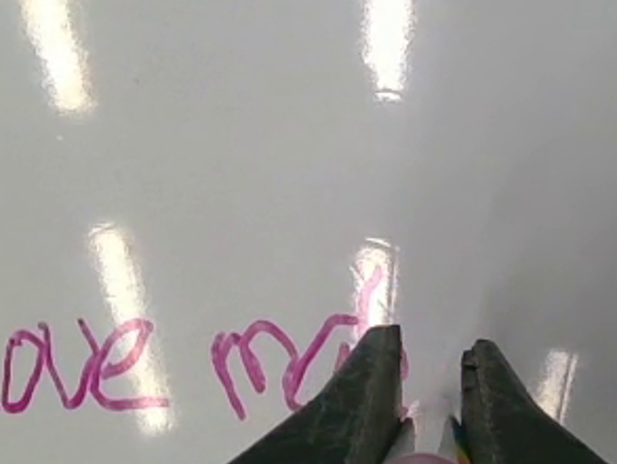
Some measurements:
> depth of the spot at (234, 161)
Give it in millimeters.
206
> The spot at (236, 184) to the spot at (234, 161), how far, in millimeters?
6
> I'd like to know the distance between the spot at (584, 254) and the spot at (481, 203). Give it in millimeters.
26
